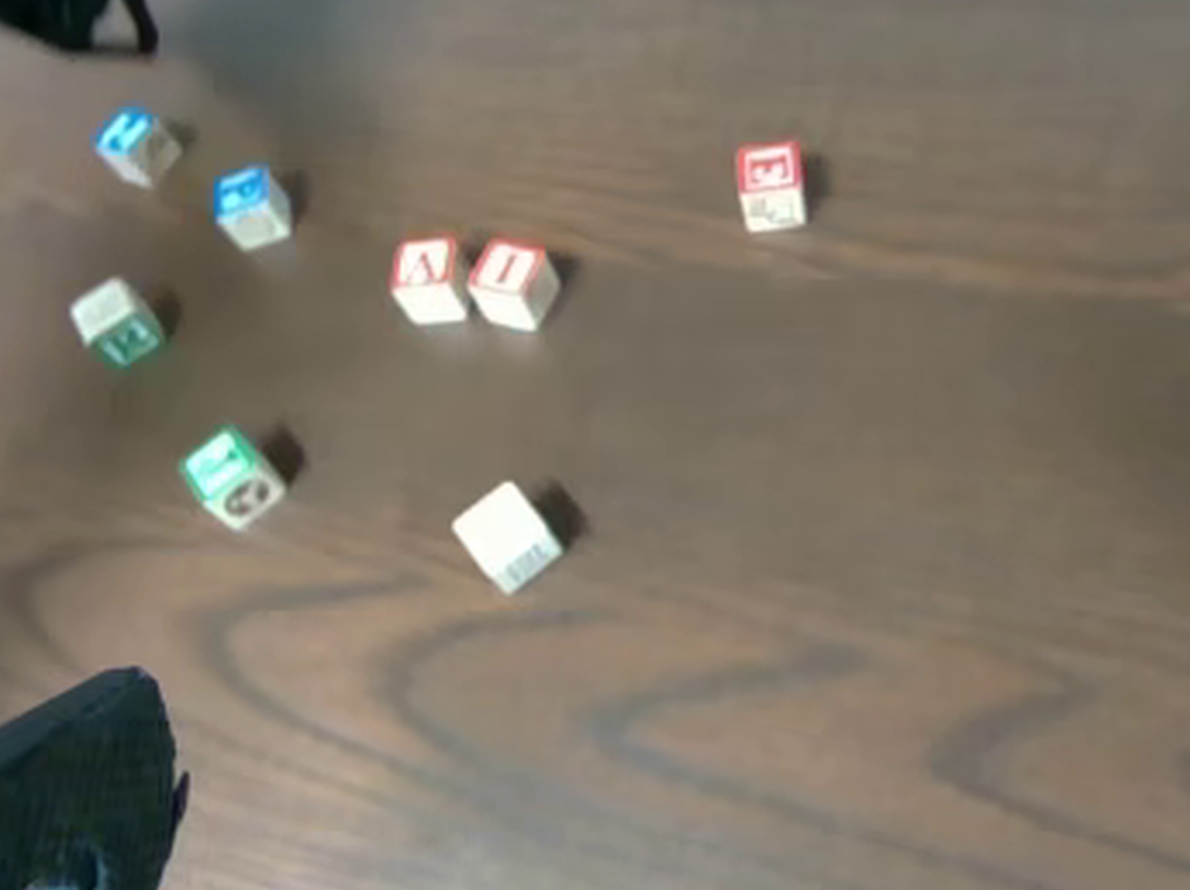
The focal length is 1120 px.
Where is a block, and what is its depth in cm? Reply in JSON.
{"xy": [498, 526], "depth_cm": 47.5}
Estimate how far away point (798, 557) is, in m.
0.47
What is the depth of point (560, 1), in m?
0.69
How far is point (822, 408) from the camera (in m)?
0.51
